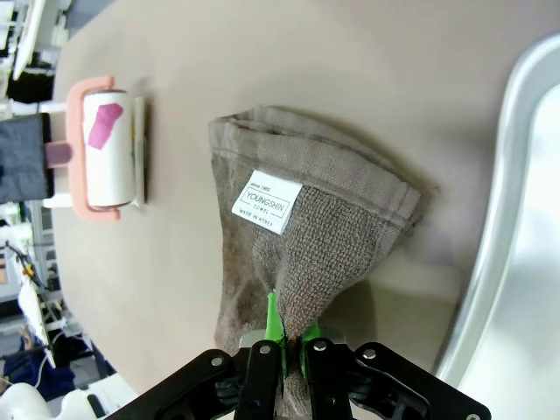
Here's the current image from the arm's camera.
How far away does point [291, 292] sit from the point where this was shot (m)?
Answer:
Estimated at 0.124 m.
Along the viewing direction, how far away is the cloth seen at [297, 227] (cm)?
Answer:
Estimated at 13.5 cm.
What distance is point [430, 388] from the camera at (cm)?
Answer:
7.3 cm.
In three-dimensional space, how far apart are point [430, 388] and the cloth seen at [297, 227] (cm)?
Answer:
Roughly 8.3 cm.
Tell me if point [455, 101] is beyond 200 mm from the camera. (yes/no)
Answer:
no
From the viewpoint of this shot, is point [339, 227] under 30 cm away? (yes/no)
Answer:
yes
